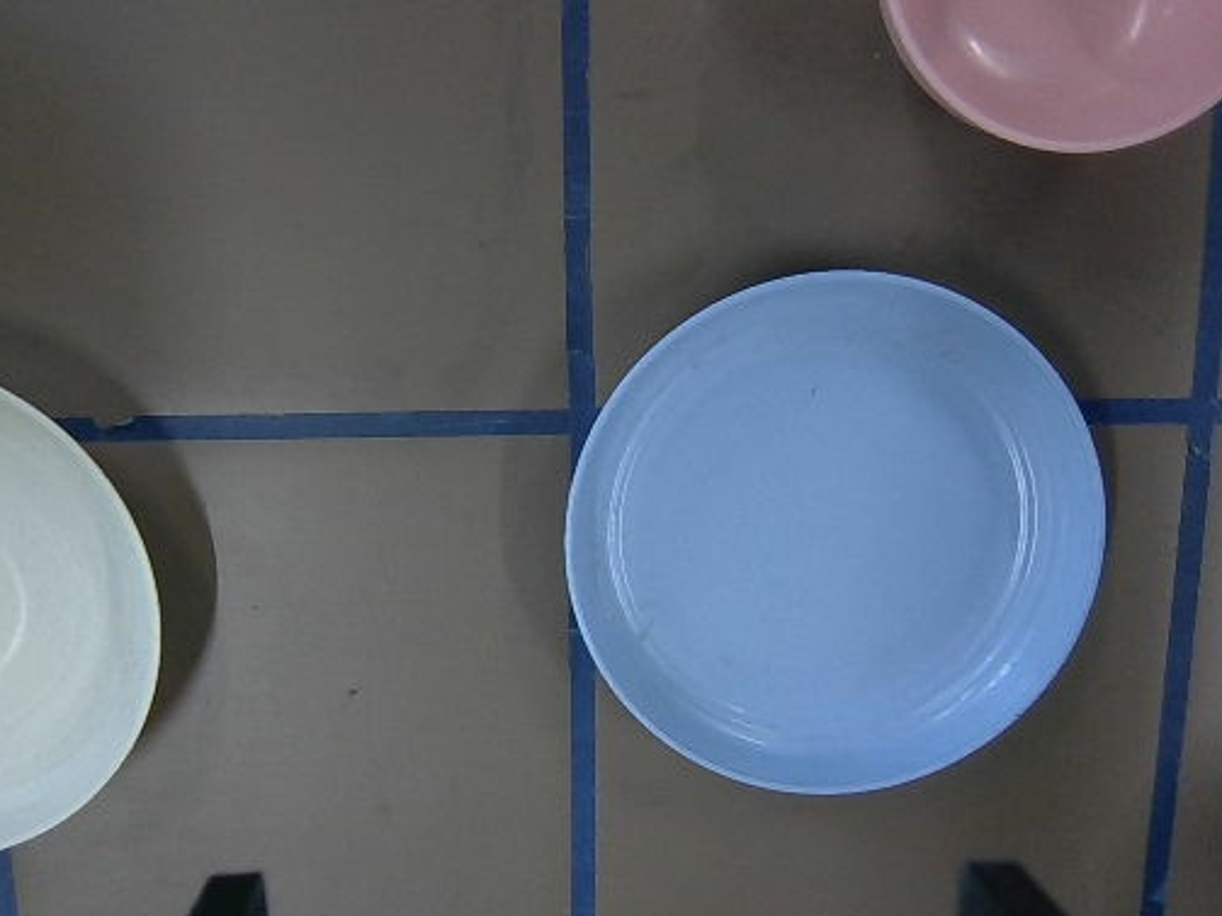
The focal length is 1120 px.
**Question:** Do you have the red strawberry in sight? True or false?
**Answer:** false

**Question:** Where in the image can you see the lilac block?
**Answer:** not found

**Question:** How wide is the blue plate at <834, 530>, so I know how far to open the claw? (in millimeters) Leave out the unit.
**Answer:** 203

